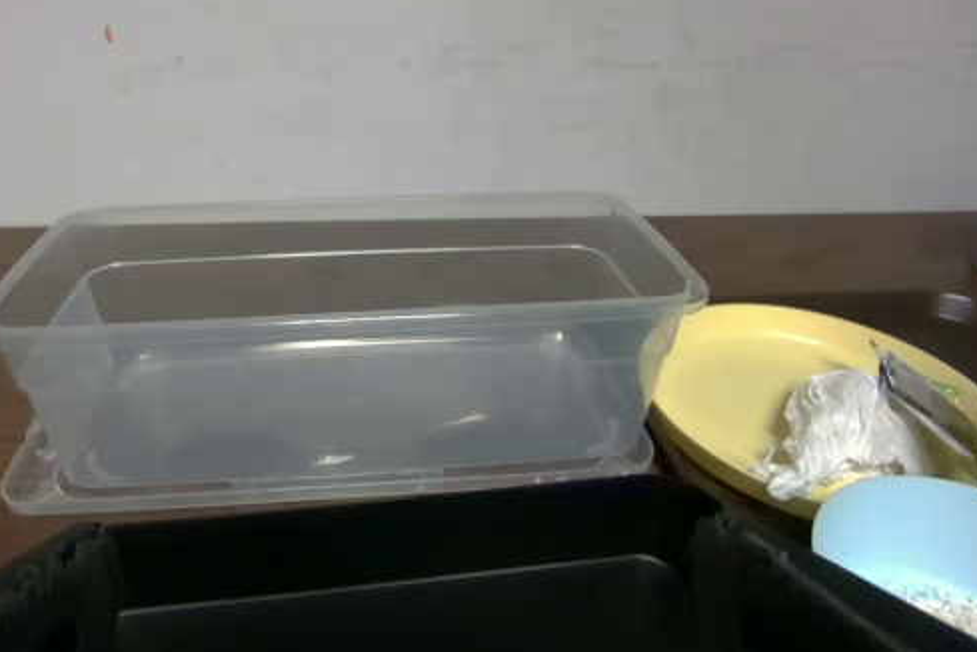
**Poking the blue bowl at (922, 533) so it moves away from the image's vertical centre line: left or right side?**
left

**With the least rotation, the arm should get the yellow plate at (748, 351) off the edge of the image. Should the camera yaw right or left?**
left

